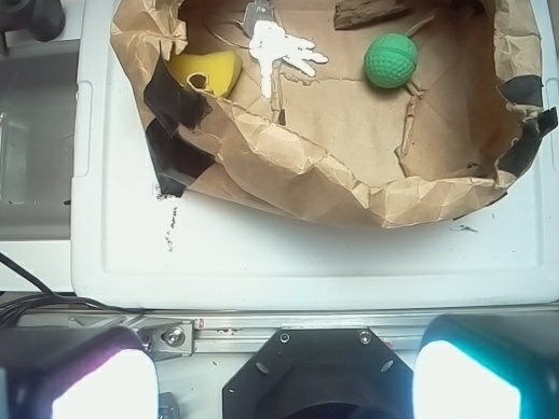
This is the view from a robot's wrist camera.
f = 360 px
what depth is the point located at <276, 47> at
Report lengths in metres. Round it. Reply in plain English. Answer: The distance from the camera to the point located at <276, 47> is 0.30 metres.
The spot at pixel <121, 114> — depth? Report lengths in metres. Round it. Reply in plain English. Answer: In this image, the depth of the spot at pixel <121, 114> is roughly 0.31 metres.
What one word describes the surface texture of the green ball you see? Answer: Dimpled
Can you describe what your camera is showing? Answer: A crumpled brown paper bag or liner with black tape sits on a white surface, holding a green ball, a yellow object, a set of keys and some twig-like pieces, with parts of a gripper and two bright lights at the bottom.
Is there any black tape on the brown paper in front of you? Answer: Yes, there are pieces of black tape on the paper.
